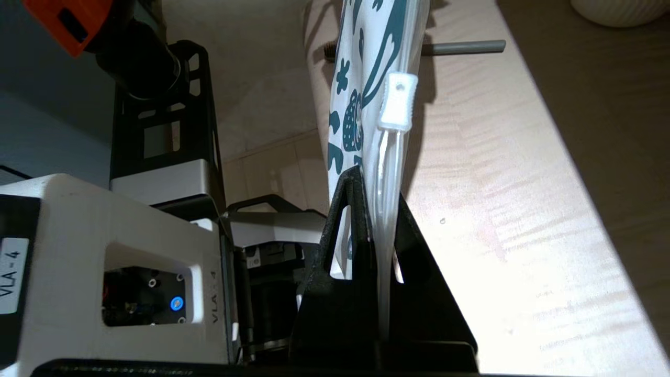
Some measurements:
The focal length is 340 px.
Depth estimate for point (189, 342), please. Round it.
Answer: 33 centimetres
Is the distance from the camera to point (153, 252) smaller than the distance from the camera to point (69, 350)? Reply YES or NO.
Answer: NO
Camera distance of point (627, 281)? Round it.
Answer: 25 centimetres
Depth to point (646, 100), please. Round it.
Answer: 29 centimetres
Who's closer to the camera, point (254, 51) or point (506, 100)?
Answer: Point (506, 100)
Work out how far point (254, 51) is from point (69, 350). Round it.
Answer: 148 centimetres
